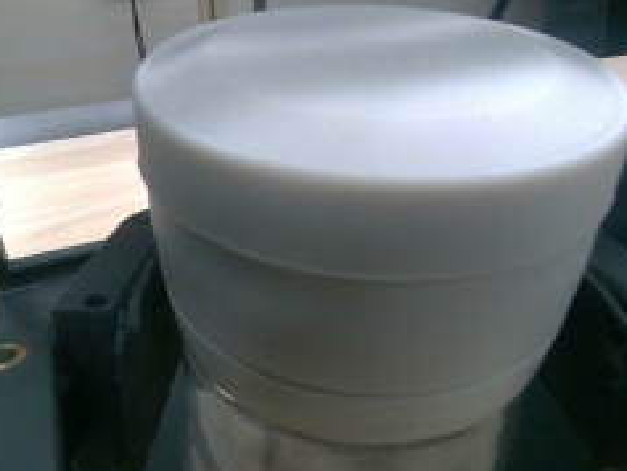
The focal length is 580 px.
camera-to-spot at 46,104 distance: 142.2 cm.
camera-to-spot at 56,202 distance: 36.4 cm.
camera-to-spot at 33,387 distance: 6.1 cm.
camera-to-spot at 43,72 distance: 138.0 cm.
